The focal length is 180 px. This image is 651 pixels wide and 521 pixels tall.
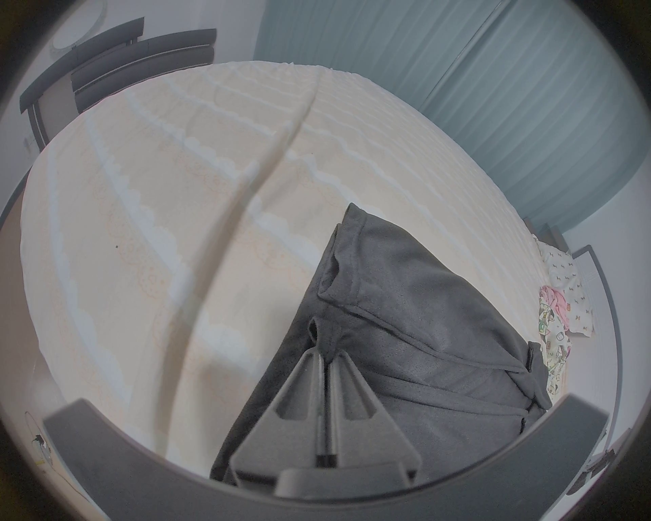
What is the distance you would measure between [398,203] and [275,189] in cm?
13.7

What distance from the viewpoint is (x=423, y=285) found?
13.8cm

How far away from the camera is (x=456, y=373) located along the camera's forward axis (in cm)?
11.7

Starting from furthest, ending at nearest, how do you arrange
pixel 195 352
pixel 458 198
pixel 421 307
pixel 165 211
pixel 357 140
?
1. pixel 458 198
2. pixel 357 140
3. pixel 421 307
4. pixel 165 211
5. pixel 195 352

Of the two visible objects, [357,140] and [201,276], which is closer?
[201,276]

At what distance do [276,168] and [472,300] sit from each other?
23.6 cm

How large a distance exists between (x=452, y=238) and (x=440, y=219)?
32 millimetres

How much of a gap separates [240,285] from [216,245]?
0.031 meters

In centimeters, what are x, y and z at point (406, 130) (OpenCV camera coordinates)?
(21.2, -33.7, 36.5)

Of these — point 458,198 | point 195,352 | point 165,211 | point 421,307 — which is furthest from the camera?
point 458,198

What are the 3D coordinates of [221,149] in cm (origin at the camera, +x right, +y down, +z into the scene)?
(-9.9, -10.7, 13.6)

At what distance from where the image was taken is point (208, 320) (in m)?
0.084

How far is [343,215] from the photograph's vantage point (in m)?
0.150

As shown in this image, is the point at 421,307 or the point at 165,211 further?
the point at 421,307

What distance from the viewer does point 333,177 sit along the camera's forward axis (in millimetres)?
168

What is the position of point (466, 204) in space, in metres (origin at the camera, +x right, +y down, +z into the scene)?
(0.296, -0.117, 0.294)

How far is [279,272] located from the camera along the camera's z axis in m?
0.111

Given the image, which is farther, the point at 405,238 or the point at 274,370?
the point at 405,238

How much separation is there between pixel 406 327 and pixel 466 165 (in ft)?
2.473

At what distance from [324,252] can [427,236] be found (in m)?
0.135

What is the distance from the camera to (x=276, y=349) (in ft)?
0.299

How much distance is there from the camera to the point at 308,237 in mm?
129

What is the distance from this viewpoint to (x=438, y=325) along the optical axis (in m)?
0.129
